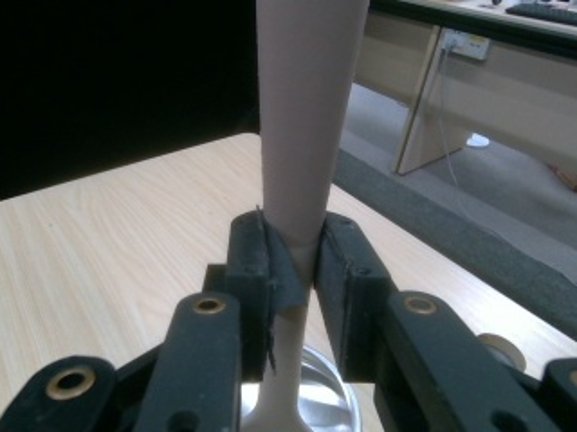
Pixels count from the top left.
Query: delta depth point (393, 137) vs the handle at (311, 116)?
Result: around 2491 millimeters
Query: What's the distance from my viewpoint to point (455, 305)?
Result: around 470 millimeters
Query: How far are the handle at (311, 116) and point (430, 98) from each other?
Result: around 2033 millimeters
